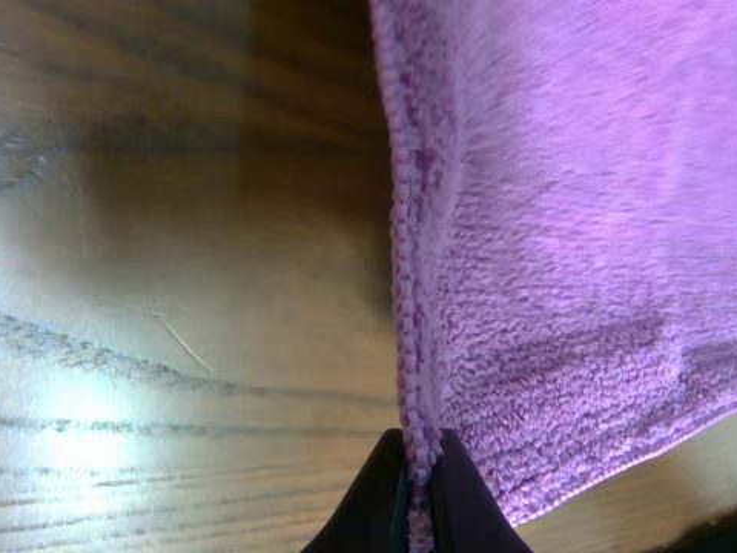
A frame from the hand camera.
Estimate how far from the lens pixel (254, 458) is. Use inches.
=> 6.1 inches
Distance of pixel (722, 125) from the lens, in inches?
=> 7.2 inches
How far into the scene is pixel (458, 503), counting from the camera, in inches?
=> 2.5 inches
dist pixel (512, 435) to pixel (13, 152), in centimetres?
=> 14.9 centimetres
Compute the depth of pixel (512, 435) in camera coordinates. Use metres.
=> 0.157 metres
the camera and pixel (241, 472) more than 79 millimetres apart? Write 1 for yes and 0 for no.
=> 1
